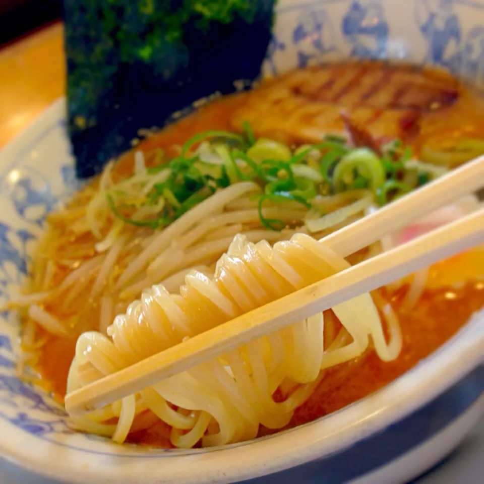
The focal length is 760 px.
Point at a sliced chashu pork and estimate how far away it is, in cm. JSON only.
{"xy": [349, 95], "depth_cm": 29.9}
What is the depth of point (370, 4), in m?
0.30
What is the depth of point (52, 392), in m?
0.22
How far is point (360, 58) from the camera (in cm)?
31.4
